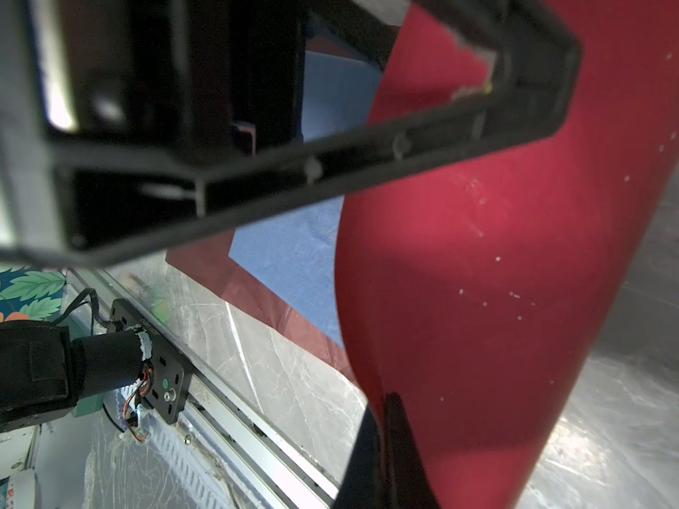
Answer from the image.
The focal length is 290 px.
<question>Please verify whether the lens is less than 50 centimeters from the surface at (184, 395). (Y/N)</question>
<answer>Y</answer>
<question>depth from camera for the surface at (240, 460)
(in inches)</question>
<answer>Approximately 12 inches.</answer>
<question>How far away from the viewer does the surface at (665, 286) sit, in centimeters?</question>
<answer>It's roughly 12 centimeters from the lens.</answer>
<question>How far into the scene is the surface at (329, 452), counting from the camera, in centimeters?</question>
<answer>About 24 centimeters from the camera.</answer>
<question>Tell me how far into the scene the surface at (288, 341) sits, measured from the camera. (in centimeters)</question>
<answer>Estimated at 27 centimeters.</answer>
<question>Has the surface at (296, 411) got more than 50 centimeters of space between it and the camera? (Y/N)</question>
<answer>N</answer>
